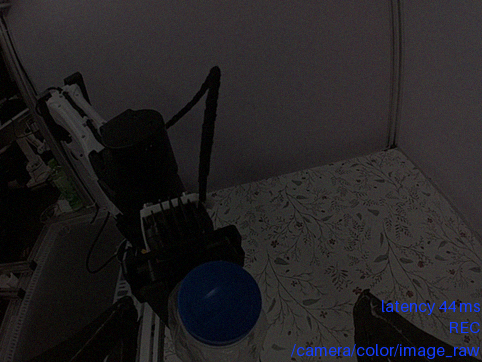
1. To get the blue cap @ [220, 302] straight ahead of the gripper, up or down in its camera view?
Up in the wrist-cam view.
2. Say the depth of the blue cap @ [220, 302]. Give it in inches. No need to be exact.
Approximately 3 inches.
